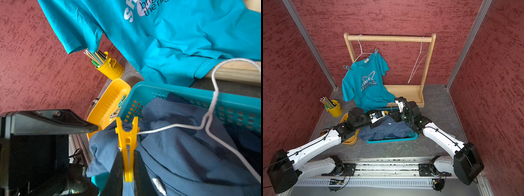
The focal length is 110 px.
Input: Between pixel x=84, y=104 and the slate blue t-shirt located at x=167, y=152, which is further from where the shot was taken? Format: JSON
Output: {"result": "pixel x=84, y=104"}
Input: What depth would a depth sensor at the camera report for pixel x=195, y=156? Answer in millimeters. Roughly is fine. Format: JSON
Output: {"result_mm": 141}
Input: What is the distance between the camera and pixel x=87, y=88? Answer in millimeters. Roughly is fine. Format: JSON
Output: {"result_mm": 677}
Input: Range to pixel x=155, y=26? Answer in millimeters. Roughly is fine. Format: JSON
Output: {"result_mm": 351}
